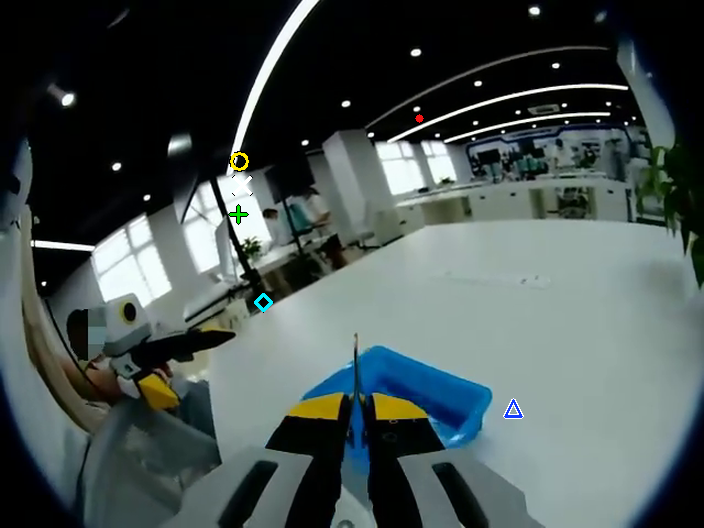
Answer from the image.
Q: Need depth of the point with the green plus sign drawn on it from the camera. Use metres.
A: 3.8 metres
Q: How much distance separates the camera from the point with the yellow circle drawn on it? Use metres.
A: 3.6 metres
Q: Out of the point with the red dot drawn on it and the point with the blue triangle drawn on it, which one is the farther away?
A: the point with the red dot drawn on it
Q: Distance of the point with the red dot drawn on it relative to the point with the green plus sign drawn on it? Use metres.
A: 4.2 metres
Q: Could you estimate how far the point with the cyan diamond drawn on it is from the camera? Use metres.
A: 1.0 metres
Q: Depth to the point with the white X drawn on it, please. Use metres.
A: 3.8 metres
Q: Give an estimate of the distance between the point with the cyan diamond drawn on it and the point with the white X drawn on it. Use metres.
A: 3.9 metres
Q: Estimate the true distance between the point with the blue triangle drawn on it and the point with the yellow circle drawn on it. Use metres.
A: 4.8 metres
